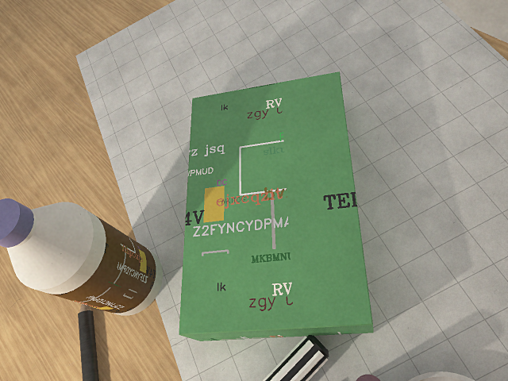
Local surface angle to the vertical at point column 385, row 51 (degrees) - 90°
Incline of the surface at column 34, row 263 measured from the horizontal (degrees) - 58°
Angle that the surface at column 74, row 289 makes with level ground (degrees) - 90°
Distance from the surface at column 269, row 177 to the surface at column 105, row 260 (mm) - 153 mm
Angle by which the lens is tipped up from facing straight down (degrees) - 29°
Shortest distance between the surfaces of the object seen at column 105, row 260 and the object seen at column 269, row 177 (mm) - 42 mm
